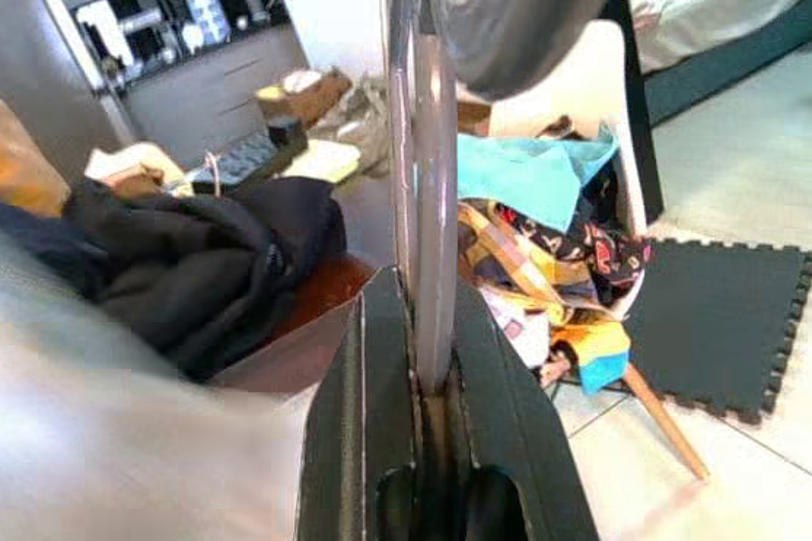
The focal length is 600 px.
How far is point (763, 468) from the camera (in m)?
1.037
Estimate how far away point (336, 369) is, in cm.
7.6
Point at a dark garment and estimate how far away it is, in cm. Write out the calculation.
Location: (213, 308)
Edges: (203, 196), (205, 379)
Apparent span = sqrt((205 - 203)^2 + (379 - 196)^2) = 183 px
Physical span ≈ 17.4 cm
Depth = focal length * physical span / apparent span = 600 * 17.4 / 183 = 57.0 cm
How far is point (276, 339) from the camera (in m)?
0.559
